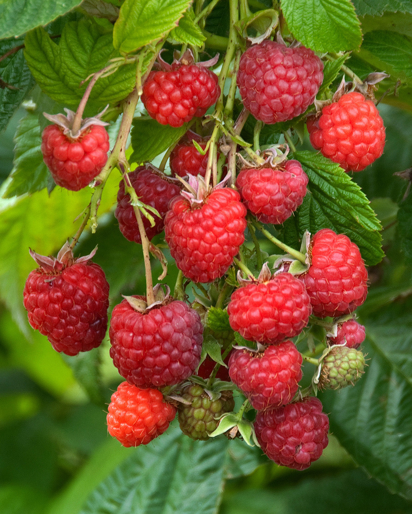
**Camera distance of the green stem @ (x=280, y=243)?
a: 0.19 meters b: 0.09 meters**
a

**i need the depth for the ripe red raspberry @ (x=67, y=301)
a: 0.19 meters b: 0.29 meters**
a

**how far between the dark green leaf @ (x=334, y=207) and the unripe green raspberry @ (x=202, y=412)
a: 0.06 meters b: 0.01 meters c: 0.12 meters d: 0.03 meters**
a

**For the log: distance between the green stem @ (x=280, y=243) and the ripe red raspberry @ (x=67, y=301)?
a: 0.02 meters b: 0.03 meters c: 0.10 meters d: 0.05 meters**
d

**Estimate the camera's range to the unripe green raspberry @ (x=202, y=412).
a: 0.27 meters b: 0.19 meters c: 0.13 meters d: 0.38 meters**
b

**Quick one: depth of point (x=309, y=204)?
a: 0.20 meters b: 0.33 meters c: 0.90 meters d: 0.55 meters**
a

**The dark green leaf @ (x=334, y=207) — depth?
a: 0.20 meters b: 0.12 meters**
a

